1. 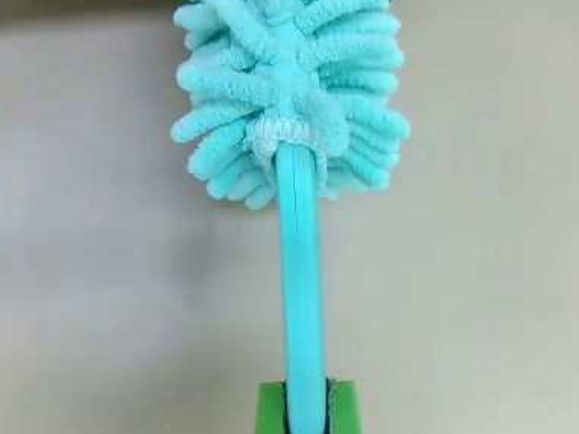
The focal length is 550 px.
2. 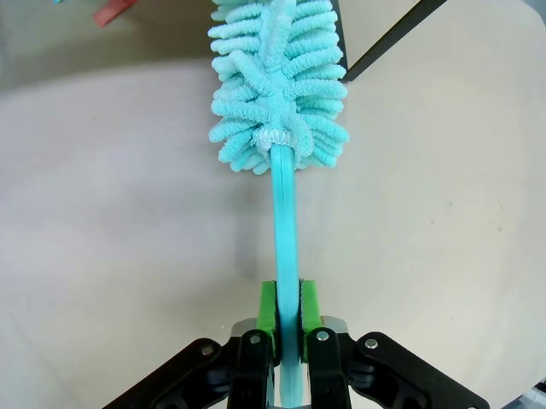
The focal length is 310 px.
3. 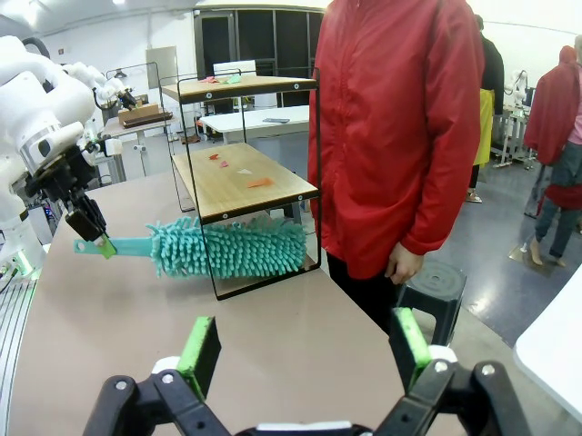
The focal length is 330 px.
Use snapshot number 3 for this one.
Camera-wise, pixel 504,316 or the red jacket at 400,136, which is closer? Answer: The red jacket at 400,136
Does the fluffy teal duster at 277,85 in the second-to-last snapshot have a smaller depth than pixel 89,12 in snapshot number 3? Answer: Yes
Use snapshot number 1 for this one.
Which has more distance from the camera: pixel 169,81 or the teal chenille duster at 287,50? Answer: Pixel 169,81
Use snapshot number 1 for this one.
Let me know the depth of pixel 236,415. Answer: 25.0 centimeters
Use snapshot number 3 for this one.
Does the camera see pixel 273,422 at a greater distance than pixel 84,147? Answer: No
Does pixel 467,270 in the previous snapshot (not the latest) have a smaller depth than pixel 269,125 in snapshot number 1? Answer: No
